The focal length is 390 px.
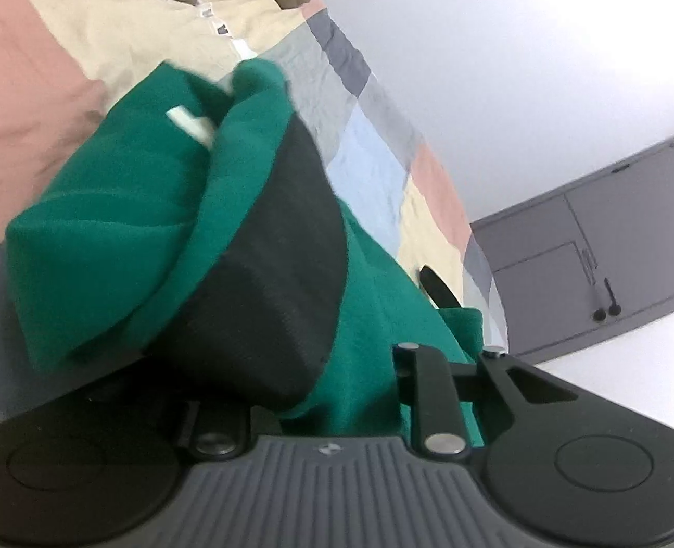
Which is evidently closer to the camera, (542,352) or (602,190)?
(542,352)

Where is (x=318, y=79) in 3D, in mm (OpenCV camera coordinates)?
(-28, -294, 537)

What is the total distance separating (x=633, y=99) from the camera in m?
1.407

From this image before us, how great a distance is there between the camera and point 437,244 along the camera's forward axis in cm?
73.2

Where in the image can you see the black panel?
[249,275]

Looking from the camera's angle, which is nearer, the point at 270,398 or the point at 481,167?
the point at 270,398

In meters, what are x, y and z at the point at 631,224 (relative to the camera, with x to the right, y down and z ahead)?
(1.410, -0.205, 1.456)

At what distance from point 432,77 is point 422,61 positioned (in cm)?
8.9

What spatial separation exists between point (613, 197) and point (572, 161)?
0.307m

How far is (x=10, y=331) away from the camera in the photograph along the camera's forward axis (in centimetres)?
14.2

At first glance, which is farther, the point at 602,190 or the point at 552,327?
the point at 602,190

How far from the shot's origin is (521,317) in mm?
1592

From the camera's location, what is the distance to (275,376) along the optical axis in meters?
0.078

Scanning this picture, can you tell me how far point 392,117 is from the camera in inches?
27.95

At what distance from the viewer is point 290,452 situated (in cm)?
6.1

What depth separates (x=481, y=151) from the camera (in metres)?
1.827

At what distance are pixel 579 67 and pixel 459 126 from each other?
0.706 m

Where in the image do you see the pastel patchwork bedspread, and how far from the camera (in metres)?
[71, 35], 0.211 metres

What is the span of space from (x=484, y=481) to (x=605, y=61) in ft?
6.762
